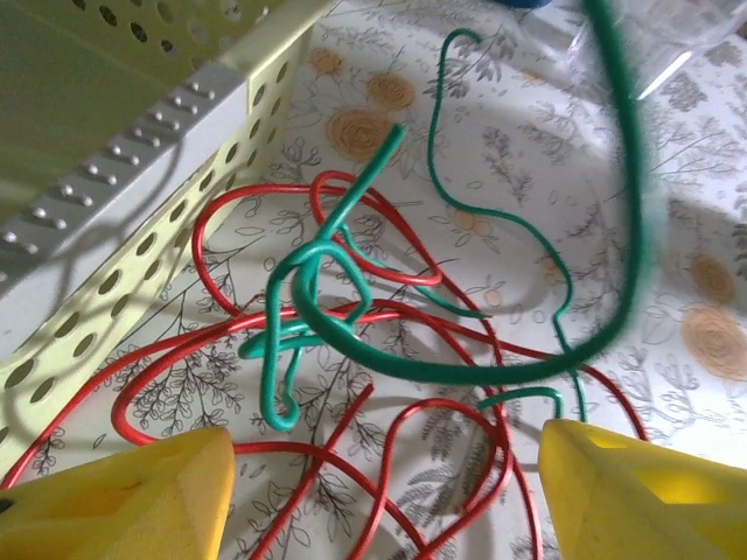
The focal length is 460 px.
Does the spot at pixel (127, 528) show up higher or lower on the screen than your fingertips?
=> lower
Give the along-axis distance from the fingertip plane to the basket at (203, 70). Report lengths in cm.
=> 4.9cm
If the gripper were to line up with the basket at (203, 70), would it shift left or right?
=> left
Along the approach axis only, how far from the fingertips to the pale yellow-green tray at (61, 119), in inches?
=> 4.9in
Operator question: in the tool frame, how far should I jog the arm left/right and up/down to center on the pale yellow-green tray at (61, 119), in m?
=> 0.132m left, 0.051m up
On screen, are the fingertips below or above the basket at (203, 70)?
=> below
